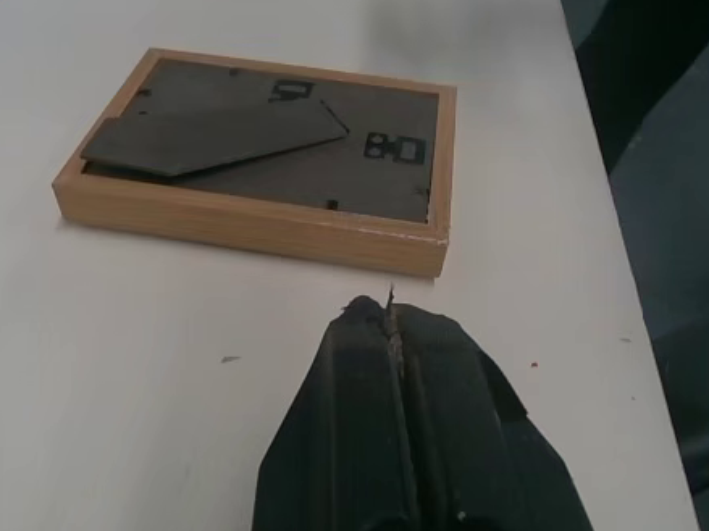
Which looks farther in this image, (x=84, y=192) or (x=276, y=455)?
(x=84, y=192)

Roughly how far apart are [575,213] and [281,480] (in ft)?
0.887

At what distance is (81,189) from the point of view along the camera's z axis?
259 millimetres

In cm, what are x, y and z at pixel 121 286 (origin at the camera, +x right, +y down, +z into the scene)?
(-9.5, 0.9, 25.4)

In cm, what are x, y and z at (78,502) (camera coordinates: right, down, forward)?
(-8.6, 7.5, 19.3)

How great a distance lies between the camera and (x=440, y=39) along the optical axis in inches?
16.46

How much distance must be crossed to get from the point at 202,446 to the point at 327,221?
0.319ft

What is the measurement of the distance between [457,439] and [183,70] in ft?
1.002

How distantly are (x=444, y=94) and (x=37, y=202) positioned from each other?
0.672ft

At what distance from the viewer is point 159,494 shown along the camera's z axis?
7.76 inches

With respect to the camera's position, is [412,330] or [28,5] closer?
[412,330]

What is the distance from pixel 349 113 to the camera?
0.307 m

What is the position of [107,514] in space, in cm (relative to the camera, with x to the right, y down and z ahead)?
(-7.6, 7.7, 19.1)

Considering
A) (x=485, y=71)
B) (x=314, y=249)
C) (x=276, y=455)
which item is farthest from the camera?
(x=485, y=71)

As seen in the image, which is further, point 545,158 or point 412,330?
point 545,158

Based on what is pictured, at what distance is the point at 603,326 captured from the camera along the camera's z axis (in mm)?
260

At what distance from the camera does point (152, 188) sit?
0.848ft

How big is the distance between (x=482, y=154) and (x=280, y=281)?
13.7 cm

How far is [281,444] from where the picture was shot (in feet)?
0.233

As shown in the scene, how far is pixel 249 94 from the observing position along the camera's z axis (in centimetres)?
31.6

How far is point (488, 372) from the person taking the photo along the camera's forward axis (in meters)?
0.075

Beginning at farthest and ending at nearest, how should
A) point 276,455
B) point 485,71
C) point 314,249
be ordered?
point 485,71 > point 314,249 > point 276,455

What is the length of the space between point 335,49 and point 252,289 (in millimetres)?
206
